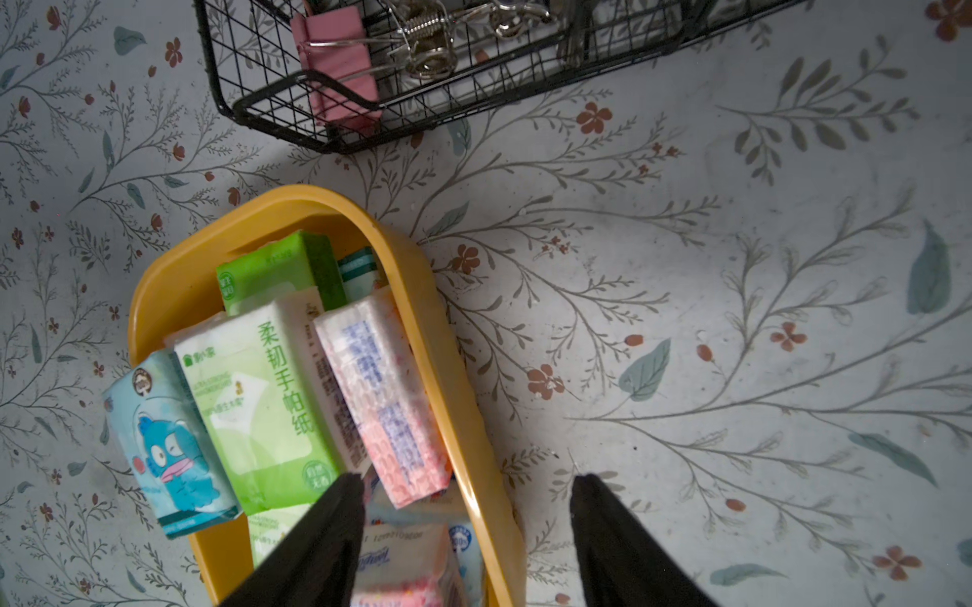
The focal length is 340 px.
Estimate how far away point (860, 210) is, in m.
0.145
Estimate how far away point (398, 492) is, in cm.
13.5
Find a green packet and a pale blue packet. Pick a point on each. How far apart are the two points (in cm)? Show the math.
Green packet: at (291, 264), depth ~ 15.7 cm
Pale blue packet: at (153, 414), depth ~ 14.5 cm
Difference across the image ~ 8.1 cm
Depth difference = 15.7 - 14.5 = 1.2 cm
Straight-line distance = sqrt(difference across the image**2 + depth difference**2) = sqrt(8.1**2 + 1.2**2) = 8.2 cm
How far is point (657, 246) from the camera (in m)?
0.168
